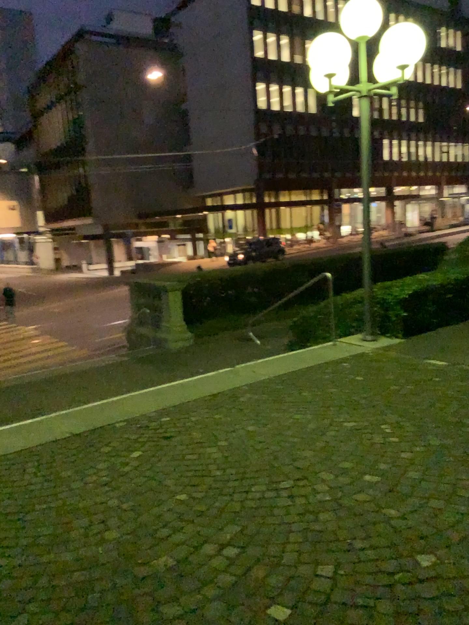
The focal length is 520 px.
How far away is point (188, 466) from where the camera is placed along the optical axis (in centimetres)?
360

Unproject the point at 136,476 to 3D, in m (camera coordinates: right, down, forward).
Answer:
(-0.65, 1.15, 3.51)

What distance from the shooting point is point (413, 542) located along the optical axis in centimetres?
258

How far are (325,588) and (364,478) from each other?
105 cm

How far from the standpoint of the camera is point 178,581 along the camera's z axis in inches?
94.5

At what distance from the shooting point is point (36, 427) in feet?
15.0

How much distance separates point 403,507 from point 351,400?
186 centimetres

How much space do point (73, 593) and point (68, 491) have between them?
107 centimetres

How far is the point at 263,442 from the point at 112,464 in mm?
1121

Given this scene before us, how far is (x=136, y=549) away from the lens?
2.67m

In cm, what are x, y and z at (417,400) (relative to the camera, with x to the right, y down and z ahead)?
(162, 83, 457)

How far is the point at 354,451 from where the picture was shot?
3.65 metres

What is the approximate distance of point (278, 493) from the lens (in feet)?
10.3

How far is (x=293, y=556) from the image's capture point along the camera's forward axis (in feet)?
8.32

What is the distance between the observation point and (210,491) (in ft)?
10.6

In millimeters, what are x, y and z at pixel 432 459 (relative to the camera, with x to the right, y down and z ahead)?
(1319, 1018, 3457)
